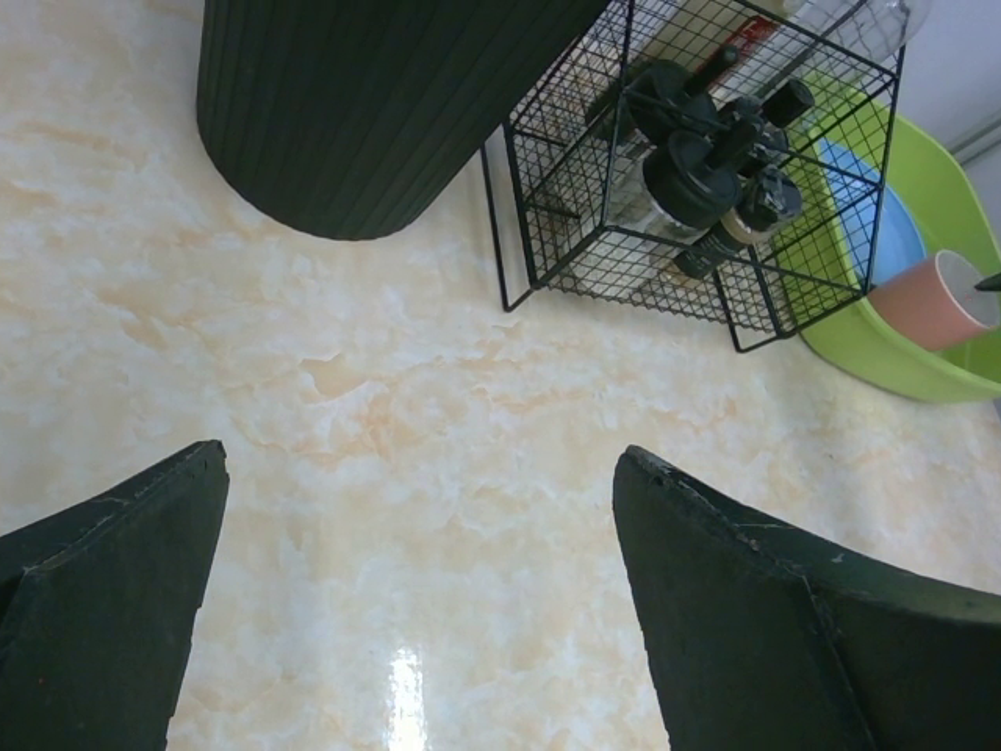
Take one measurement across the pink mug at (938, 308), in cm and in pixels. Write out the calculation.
Actual size ≈ 7.9 cm
Edges: (913, 267), (960, 343)
Size in the image = √((960 − 913)² + (343 − 267)²) = 89 px
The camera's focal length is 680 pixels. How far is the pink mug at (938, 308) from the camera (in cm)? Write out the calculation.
Depth = focal length × actual size / size in the image = 680 × 7.9 / 89 = 60.4 cm
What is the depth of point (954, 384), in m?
0.613
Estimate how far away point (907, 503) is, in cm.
61.5
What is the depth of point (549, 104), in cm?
62.3
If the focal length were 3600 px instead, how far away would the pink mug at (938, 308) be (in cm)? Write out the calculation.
Depth = focal length × actual size / size in the image = 3600 × 7.9 / 89 = 319.6 cm
